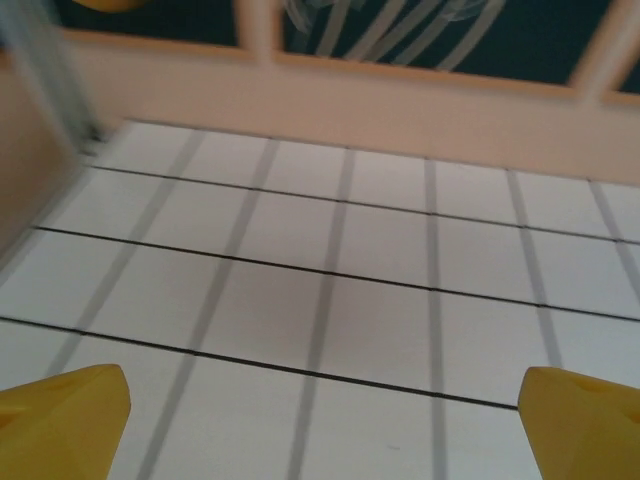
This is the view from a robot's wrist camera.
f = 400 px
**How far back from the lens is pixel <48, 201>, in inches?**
17.2

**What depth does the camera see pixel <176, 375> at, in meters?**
0.310

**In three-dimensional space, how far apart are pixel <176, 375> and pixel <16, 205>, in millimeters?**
319

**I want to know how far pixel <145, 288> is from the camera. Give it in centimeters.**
36.1

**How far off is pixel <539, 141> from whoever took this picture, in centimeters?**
45.8

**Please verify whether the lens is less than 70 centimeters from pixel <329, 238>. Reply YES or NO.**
YES

